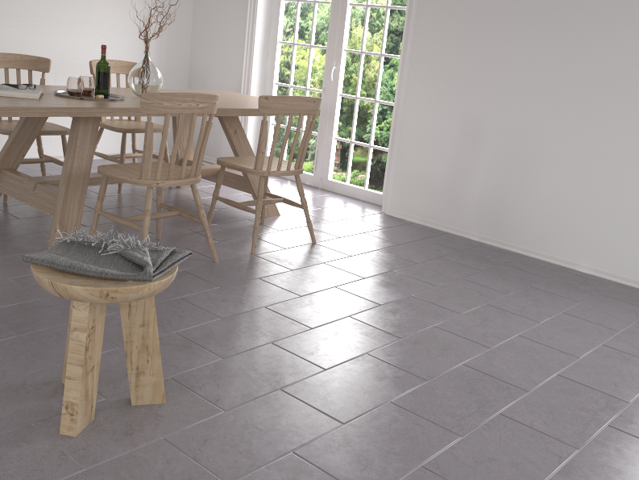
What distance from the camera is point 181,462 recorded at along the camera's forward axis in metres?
2.09

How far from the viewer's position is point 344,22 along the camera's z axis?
224 inches

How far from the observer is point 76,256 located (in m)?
2.26

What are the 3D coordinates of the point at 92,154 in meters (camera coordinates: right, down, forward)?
(-1.26, -0.48, 3.99)

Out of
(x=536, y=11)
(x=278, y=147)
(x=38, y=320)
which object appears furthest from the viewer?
(x=278, y=147)

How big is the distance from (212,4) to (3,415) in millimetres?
4950

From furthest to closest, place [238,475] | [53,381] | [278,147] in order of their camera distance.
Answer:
[278,147] > [53,381] > [238,475]

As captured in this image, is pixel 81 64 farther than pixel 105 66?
Yes

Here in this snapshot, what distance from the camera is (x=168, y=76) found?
6.60m

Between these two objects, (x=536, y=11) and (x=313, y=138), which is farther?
(x=313, y=138)

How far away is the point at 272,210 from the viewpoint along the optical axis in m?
4.98

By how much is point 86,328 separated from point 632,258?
333cm

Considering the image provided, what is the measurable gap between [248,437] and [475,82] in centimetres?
328

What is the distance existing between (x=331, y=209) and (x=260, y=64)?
5.63ft

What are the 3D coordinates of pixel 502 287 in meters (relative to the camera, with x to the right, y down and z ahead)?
(1.02, 0.27, 3.97)

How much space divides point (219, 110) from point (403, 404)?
2.45 m

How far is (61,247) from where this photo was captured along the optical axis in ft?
7.54

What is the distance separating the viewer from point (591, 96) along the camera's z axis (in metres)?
4.27

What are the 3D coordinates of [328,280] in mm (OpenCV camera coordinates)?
(48, 212, 3787)

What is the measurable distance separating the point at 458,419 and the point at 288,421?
1.97ft

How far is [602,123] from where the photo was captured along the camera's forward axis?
13.9ft

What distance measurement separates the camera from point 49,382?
2.46m

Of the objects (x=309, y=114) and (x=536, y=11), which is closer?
(x=309, y=114)
